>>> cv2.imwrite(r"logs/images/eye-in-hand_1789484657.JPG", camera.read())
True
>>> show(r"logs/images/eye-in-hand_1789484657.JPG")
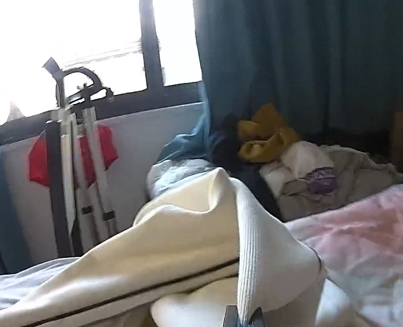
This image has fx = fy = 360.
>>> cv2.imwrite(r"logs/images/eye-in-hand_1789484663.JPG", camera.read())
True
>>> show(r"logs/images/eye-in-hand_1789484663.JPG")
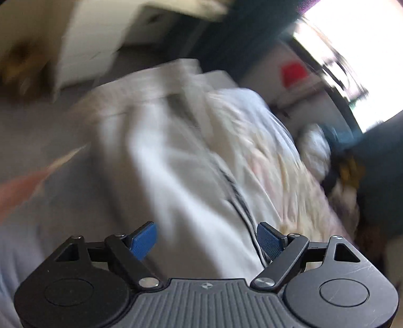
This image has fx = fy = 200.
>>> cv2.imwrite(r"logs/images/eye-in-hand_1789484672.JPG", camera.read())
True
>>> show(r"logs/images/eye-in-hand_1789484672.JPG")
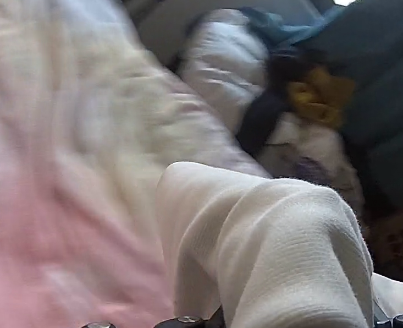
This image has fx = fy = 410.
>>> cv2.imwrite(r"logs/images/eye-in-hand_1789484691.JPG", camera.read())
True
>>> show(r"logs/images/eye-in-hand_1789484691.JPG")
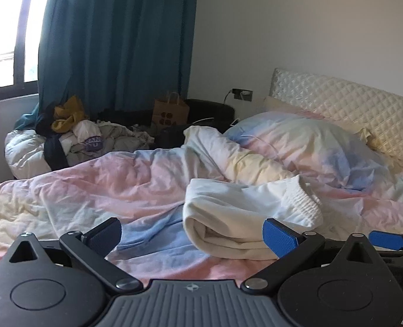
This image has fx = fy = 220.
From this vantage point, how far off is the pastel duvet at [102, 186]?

About 0.62 meters

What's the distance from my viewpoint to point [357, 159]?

About 0.77 meters

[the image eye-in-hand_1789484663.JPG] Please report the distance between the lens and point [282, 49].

About 1.32 meters

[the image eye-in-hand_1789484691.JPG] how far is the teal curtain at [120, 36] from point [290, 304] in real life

About 1.95 meters

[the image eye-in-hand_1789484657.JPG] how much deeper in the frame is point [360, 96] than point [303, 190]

About 0.60 meters

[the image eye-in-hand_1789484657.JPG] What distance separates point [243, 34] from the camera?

About 1.50 meters

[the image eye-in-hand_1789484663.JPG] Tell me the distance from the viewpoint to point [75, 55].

About 0.71 meters

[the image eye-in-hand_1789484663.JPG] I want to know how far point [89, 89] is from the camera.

About 1.00 meters

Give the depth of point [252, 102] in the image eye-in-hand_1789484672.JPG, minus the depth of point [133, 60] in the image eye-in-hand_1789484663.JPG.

-0.20 meters

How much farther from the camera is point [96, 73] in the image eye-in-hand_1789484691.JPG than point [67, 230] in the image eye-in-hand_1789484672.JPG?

1.16 meters

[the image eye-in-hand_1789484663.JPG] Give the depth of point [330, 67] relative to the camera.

About 0.99 meters

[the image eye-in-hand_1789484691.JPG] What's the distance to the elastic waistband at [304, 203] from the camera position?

About 0.48 meters

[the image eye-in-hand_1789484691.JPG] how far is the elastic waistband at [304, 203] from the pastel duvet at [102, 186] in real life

About 0.57 meters

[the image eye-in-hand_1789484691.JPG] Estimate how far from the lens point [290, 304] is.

About 0.05 meters

